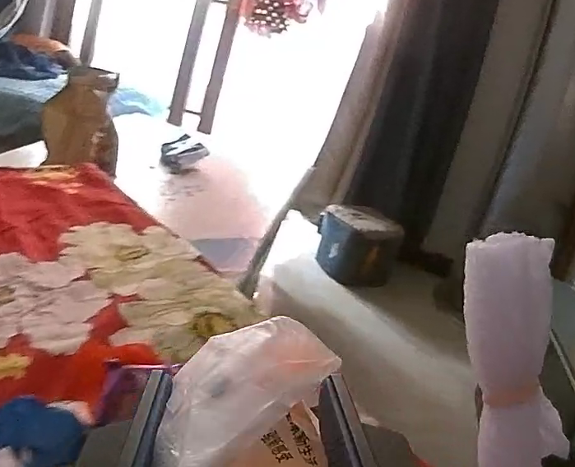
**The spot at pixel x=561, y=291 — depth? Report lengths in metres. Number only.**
1.285

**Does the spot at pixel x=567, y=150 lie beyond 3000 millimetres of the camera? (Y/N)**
N

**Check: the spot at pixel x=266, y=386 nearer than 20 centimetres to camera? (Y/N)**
Y

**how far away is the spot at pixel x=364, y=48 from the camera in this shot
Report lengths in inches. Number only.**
78.8

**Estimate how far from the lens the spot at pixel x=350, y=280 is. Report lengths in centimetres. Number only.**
197.3

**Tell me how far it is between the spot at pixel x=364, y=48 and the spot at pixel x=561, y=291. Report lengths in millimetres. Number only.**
1257

